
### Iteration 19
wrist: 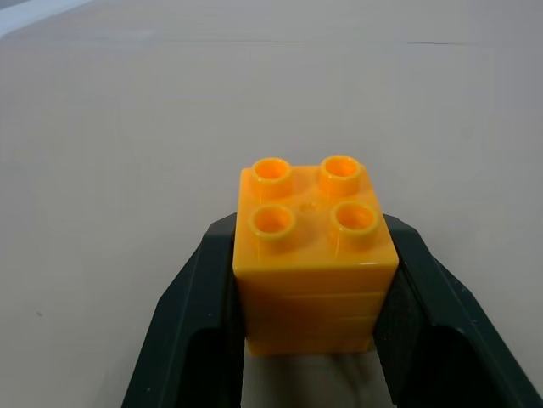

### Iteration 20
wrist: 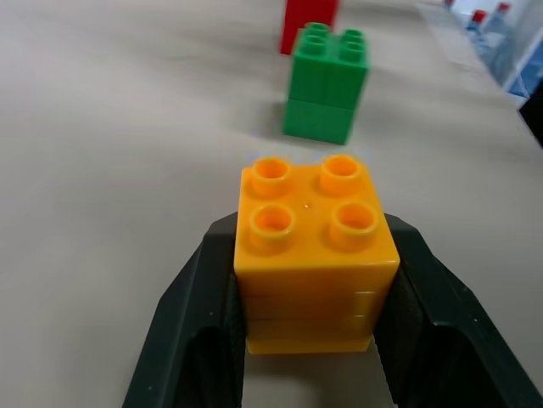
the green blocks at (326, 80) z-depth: 14 cm.
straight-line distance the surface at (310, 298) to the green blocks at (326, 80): 10 cm.
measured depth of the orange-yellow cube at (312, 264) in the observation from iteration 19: 6 cm.
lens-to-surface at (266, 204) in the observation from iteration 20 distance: 8 cm.
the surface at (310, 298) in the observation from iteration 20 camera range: 7 cm.
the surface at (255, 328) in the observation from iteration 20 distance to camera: 8 cm.
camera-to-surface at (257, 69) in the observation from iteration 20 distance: 20 cm.
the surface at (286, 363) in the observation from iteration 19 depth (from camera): 8 cm.
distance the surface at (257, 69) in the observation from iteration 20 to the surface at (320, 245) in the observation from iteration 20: 16 cm.
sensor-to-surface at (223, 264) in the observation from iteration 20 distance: 7 cm.
